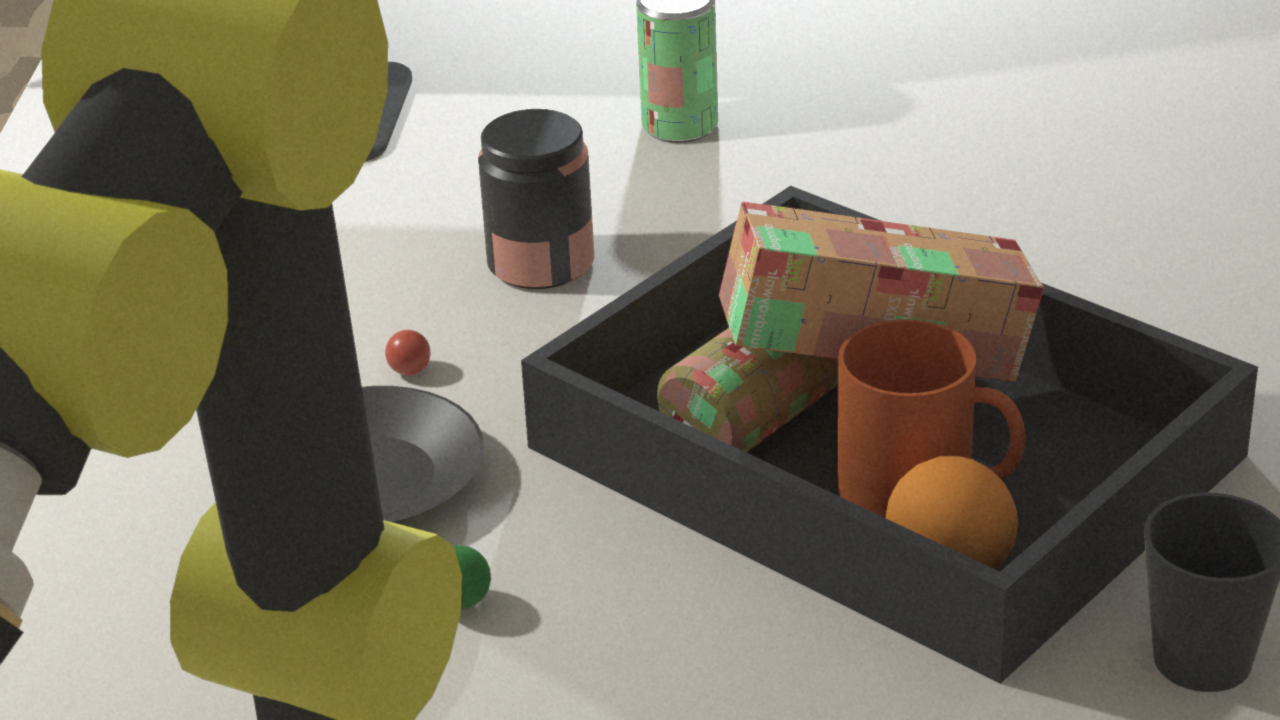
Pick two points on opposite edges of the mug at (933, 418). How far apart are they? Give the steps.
Real size ~ 11.9 cm
Edge pixels: (838, 418), (1021, 418)
Apparent size = 1021 - 838 = 183 px
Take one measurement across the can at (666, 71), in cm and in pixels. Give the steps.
Real size ~ 6.4 cm
Edge pixels: (639, 72), (716, 70)
Apparent size = sqrt((716 - 639)**2 + (72 - 70)**2) = 77 px
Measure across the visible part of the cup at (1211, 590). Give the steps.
Real size ~ 12.0 cm
Edge pixels: (1211, 493), (1211, 691)
Apparent size = 691 - 493 = 198 px
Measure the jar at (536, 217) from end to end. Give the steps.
Real size ~ 13.8 cm
Edge pixels: (530, 109), (541, 288)
Apparent size = sqrt((541 - 530)**2 + (288 - 109)**2) = 179 px
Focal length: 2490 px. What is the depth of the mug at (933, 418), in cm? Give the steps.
Depth = focal length * real size / apparent size = 2490 * 11.9 / 183 = 161.9 cm
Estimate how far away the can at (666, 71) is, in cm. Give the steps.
Depth = focal length * real size / apparent size = 2490 * 6.4 / 77 = 207.0 cm
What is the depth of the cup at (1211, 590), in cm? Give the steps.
Depth = focal length * real size / apparent size = 2490 * 12.0 / 198 = 150.9 cm
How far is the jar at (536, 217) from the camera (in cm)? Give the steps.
Depth = focal length * real size / apparent size = 2490 * 13.8 / 179 = 192.0 cm
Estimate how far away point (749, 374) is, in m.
1.697
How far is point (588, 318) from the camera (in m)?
1.759
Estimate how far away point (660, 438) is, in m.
1.653
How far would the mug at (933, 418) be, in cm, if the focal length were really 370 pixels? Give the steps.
Depth = focal length * real size / apparent size = 370 * 11.9 / 183 = 24.1 cm
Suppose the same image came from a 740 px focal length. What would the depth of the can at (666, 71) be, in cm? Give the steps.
Depth = focal length * real size / apparent size = 740 * 6.4 / 77 = 61.5 cm
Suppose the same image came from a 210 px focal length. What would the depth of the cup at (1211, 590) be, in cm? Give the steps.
Depth = focal length * real size / apparent size = 210 * 12.0 / 198 = 12.7 cm
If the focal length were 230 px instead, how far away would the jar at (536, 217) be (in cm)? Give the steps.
Depth = focal length * real size / apparent size = 230 * 13.8 / 179 = 17.7 cm
